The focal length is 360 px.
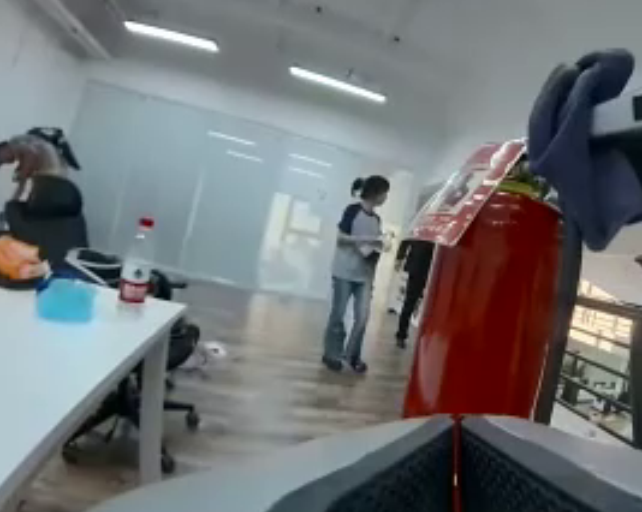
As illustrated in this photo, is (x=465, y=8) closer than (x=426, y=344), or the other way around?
(x=426, y=344)

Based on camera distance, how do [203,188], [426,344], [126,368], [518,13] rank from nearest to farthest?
[426,344], [126,368], [518,13], [203,188]

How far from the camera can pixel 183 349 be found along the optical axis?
63.74 inches

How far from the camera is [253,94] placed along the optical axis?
5389mm

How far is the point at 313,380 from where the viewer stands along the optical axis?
271.5 cm

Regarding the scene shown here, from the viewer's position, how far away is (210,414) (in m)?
2.00

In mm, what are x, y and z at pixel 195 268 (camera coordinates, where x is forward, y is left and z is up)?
(5385, 1770, -171)

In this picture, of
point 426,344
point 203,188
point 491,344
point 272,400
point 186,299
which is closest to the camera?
point 491,344

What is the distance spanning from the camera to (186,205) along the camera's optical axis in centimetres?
536.6

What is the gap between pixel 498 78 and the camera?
3737 millimetres

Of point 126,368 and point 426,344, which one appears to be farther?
point 126,368

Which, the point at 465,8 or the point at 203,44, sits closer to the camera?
the point at 465,8

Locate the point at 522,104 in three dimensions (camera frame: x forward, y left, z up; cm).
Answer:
(314.0, -198.2, 159.8)

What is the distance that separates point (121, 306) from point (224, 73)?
5.33 meters

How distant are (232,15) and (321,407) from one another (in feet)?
16.27

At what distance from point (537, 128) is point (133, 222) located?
5.78 meters

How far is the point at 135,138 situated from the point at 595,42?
578.9 cm

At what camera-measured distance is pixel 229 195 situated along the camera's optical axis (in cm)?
543.1

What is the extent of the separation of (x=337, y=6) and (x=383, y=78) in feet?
4.46

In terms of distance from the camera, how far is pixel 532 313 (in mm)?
268

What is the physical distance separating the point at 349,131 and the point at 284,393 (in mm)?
4229

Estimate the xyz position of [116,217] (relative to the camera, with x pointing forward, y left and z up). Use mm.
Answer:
(5246, 2913, 507)

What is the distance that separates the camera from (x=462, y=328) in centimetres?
29.0
